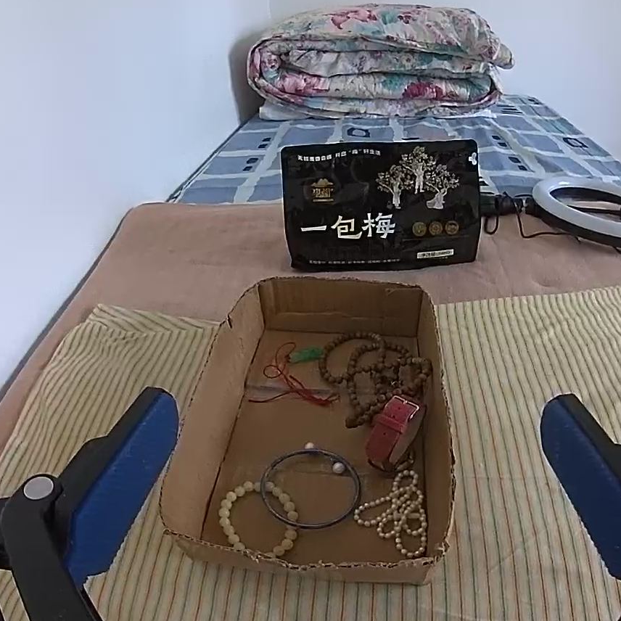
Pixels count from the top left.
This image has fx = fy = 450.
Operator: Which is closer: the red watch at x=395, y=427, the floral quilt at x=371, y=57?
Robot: It looks like the red watch is nearer.
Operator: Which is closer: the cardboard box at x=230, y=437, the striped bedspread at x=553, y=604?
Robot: It looks like the striped bedspread is nearer.
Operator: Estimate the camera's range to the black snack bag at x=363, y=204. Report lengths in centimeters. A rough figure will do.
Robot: Looks like 52 cm.
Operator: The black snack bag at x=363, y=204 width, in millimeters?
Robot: roughly 152 mm
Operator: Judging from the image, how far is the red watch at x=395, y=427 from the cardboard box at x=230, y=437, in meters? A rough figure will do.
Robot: It's about 0.14 m.
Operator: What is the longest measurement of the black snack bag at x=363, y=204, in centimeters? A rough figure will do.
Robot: I'd put the black snack bag at x=363, y=204 at 23 cm.
